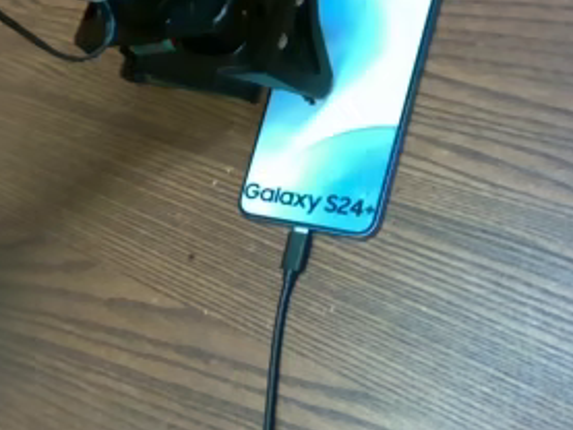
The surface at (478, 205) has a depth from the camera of three hundred thirty-five millimetres.
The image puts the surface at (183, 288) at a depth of three hundred seventy-one millimetres.
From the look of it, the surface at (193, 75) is three hundred eleven millimetres from the camera.
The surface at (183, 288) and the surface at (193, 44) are one hundred forty-two millimetres apart.
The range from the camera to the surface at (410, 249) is three hundred thirty-eight millimetres.
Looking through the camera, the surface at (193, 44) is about two hundred eighty-four millimetres away.
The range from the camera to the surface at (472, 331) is three hundred nineteen millimetres.
